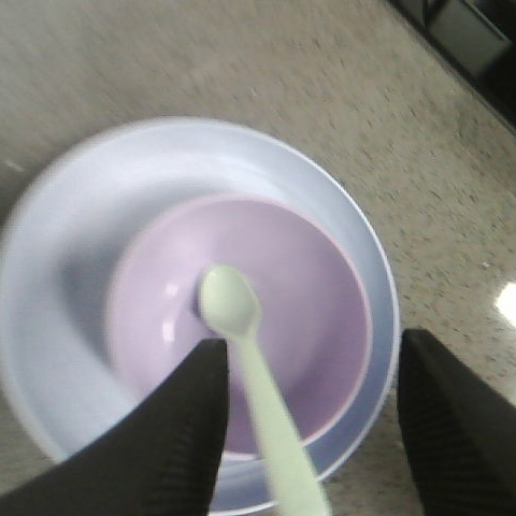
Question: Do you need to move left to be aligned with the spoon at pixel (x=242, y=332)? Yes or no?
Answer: Yes

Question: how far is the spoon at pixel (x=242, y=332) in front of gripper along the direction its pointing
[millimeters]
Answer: 149

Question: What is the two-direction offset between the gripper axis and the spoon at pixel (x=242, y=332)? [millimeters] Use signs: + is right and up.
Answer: -36, -84

